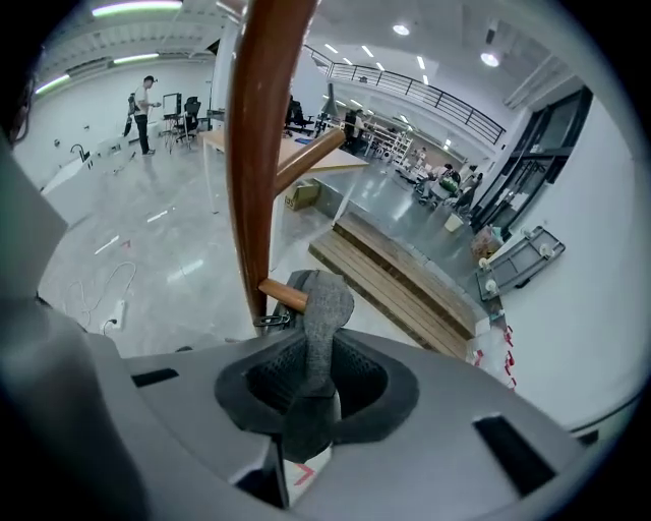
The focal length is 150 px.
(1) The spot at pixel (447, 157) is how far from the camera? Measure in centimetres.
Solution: Looks like 410.8 cm.
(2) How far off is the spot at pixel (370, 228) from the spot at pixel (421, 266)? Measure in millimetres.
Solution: Estimated: 655 mm.
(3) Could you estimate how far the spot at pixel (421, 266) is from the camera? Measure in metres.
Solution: About 1.409 m from the camera.
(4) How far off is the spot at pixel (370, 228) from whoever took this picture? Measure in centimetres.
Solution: Roughly 156.6 cm from the viewpoint.
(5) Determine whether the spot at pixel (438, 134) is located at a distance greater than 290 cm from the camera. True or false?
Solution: true
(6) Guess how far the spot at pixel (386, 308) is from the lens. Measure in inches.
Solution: Estimated at 45.8 in.
